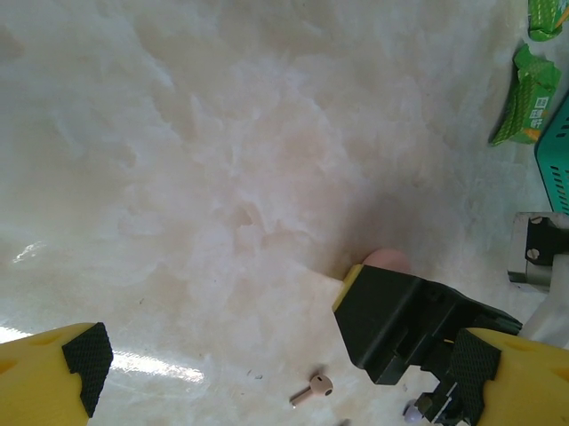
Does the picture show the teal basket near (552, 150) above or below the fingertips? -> above
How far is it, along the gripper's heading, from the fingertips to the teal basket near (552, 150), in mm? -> 266
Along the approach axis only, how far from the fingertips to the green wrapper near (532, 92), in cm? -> 24.0
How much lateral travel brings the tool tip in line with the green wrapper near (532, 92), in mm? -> right: 211
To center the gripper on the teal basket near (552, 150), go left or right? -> right
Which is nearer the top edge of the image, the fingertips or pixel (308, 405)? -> the fingertips
